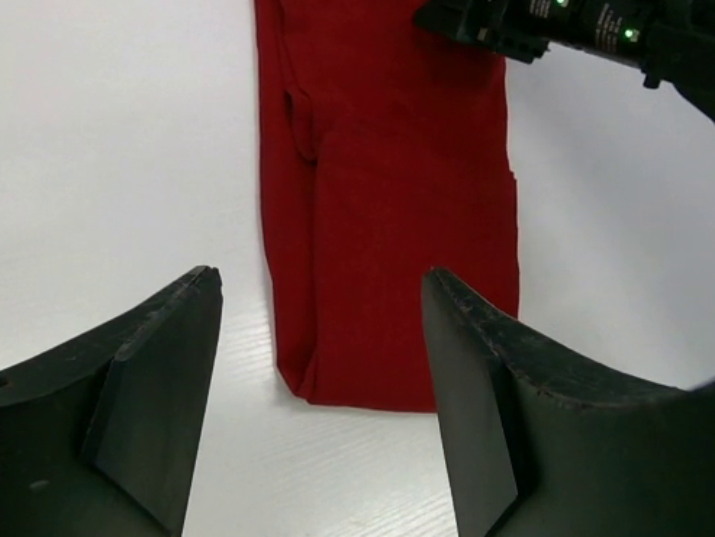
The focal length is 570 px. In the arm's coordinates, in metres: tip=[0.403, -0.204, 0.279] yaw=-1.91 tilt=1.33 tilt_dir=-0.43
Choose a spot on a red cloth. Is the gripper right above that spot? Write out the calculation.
Red cloth: at (387, 182)
Spot straight below the gripper: (199, 392)
Error right in the image ≈ 0.132 m
Error up in the image ≈ 0.169 m
Image right, in the arm's axes = (cos(yaw), sin(yaw)) = (cos(-1.91), sin(-1.91)) = (-0.333, -0.943)
Image up, in the arm's axes = (-sin(yaw), cos(yaw)) = (0.943, -0.333)
Move = error right × image right + error up × image up = 0.132 × (-0.333, -0.943) + 0.169 × (0.943, -0.333) = (0.115, -0.181) m
New position = tip + move = (0.403, -0.204) + (0.115, -0.181) = (0.518, -0.385) m
Length of the move = √(0.115² + (-0.181)²) = 0.214 m
Lined up (within 0.02 m)? 0.214 ≥ 0.02, so no
